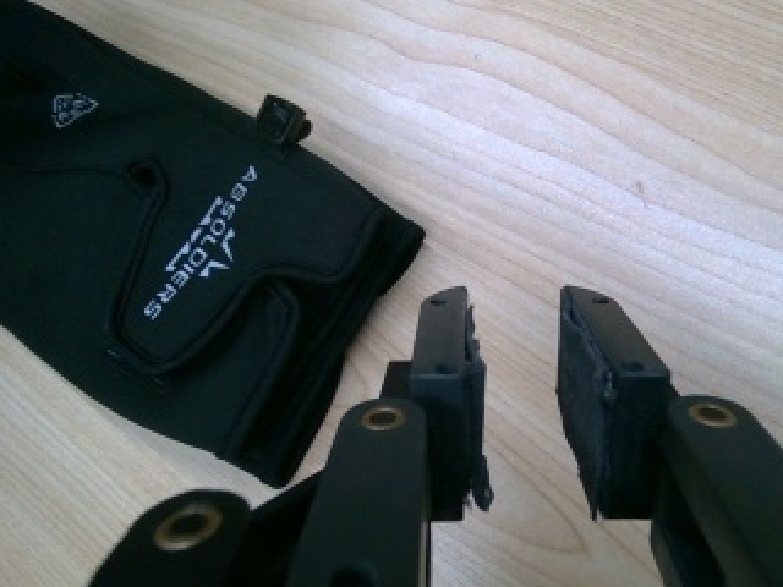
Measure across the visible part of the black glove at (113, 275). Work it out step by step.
Real span ≈ 9.6 cm
Opposite edges: (64, 374), (204, 94)
Apparent span = √((204 - 64)² + (374 - 94)²) = 313 px
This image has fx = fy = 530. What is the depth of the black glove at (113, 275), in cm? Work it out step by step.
Depth = focal length · real span / apparent span = 530 · 9.6 / 313 = 16.3 cm
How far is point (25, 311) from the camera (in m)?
0.162
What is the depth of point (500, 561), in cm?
14.7
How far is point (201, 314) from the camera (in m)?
0.150
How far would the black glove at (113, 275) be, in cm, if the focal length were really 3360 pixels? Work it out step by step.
Depth = focal length · real span / apparent span = 3360 · 9.6 / 313 = 103.1 cm
